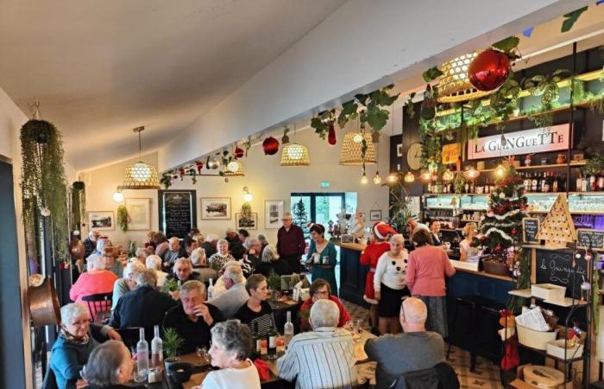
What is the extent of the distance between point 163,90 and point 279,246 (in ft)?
15.6

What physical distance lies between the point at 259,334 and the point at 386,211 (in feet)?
33.7

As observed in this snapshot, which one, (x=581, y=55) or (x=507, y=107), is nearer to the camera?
(x=507, y=107)

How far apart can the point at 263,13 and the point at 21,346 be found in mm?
2737

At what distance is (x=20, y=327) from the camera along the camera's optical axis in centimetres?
279

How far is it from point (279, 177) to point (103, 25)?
1040 centimetres

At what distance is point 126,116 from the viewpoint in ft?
13.4

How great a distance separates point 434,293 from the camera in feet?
15.7

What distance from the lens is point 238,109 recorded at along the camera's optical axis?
4.54m

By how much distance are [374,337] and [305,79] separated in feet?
7.18

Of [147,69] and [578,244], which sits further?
[578,244]

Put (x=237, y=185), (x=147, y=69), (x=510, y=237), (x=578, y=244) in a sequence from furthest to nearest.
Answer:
1. (x=237, y=185)
2. (x=510, y=237)
3. (x=578, y=244)
4. (x=147, y=69)

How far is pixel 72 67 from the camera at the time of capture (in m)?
2.08

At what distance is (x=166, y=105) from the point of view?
4.14 meters

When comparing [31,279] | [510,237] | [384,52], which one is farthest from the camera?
[510,237]

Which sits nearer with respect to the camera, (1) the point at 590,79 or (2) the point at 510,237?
(2) the point at 510,237

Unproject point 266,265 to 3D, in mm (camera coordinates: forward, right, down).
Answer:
(5703, -507, 1008)

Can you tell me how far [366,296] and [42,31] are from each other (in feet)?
16.2

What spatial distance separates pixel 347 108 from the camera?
107 inches

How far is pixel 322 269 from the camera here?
622 centimetres

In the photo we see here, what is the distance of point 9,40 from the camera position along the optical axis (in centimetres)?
154

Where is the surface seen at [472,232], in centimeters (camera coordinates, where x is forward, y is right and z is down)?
(782, 331, 73)

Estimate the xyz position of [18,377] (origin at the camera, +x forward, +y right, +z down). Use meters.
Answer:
(2.80, -1.97, 1.27)
